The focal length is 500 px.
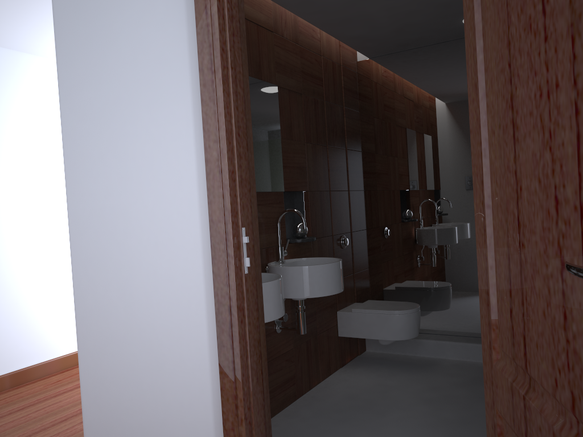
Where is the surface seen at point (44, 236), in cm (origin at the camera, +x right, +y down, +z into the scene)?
(-192, 14, 391)

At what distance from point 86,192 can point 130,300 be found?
0.44 meters

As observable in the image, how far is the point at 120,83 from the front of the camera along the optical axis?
1.74 m

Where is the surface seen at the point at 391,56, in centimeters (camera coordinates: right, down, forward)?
(78, -127, 393)

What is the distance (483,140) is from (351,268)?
287cm

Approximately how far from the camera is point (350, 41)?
3595mm

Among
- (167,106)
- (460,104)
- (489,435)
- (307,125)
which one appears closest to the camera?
(489,435)

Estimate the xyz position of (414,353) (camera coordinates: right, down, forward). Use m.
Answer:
(0.93, 1.01, 3.80)

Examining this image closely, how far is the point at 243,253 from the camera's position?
58.6 inches

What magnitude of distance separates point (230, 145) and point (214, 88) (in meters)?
0.17

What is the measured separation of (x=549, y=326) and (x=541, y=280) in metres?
0.07

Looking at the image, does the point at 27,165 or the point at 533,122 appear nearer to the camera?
the point at 533,122

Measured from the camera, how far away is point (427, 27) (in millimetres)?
3398

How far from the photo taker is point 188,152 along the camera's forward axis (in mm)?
1597

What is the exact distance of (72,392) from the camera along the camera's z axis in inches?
136

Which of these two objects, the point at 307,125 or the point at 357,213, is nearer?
the point at 307,125

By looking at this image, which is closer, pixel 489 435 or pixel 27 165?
pixel 489 435

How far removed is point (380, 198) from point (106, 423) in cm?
274

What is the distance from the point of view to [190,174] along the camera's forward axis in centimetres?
160

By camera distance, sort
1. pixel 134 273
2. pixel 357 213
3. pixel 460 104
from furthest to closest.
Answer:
pixel 357 213, pixel 460 104, pixel 134 273

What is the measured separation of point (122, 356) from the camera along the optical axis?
1802 millimetres

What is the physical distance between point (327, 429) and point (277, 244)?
104cm

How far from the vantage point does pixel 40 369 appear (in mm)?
3811
